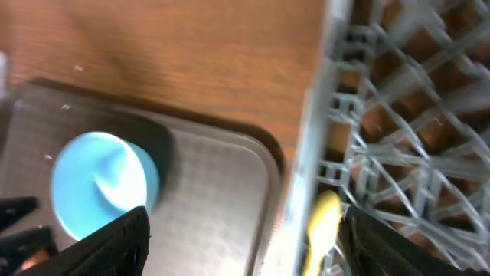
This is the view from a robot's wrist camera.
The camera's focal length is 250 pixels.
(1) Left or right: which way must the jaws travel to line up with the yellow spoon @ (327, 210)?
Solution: Right.
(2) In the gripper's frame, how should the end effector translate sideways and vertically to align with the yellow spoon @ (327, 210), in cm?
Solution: Right: 7.5 cm / down: 8.0 cm.
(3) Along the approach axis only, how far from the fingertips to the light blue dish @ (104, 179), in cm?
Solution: 19.0 cm.
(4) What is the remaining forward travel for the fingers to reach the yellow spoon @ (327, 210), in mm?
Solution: 103 mm.
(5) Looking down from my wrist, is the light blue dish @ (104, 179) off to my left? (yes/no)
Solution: Yes.
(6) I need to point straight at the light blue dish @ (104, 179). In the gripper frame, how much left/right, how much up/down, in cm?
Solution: Left: 17.7 cm / down: 10.9 cm.
